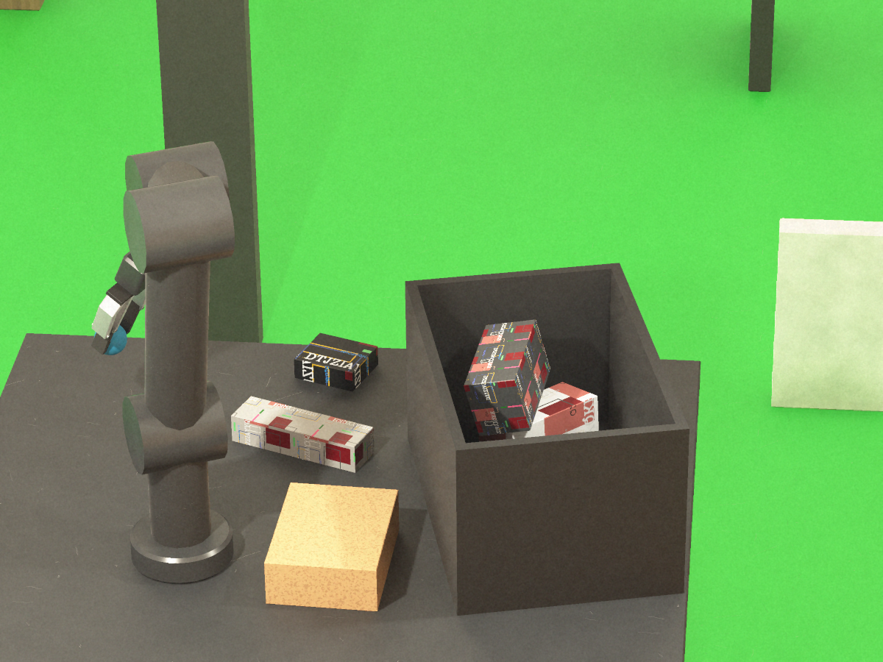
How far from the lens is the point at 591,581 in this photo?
3.652m

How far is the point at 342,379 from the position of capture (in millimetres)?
4062

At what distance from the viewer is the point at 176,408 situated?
3.598 metres

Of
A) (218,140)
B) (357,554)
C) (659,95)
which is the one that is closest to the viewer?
(357,554)

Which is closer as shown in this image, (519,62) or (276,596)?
(276,596)

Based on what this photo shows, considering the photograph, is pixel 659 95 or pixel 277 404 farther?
pixel 659 95

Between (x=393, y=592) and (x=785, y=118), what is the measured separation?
111.32 inches

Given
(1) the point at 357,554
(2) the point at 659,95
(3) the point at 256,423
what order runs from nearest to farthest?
(1) the point at 357,554 < (3) the point at 256,423 < (2) the point at 659,95

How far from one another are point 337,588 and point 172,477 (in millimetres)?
224

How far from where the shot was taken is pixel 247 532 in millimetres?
3796

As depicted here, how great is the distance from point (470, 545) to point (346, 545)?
0.508 ft

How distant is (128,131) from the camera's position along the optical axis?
630.5 centimetres

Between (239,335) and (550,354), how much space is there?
1701mm

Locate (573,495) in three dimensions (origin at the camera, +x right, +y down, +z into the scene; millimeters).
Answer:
(146, 182, 3589)

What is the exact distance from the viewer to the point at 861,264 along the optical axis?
5247mm

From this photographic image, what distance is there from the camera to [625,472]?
11.761ft

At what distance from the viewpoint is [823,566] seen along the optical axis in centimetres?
500.0

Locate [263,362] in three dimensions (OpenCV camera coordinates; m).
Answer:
(-0.227, 0.041, 4.128)

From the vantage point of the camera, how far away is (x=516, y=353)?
3.765 metres

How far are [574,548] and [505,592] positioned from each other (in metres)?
0.093

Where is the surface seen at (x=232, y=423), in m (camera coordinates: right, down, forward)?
(-0.254, 0.112, 3.953)

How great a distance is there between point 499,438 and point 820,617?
1.249m
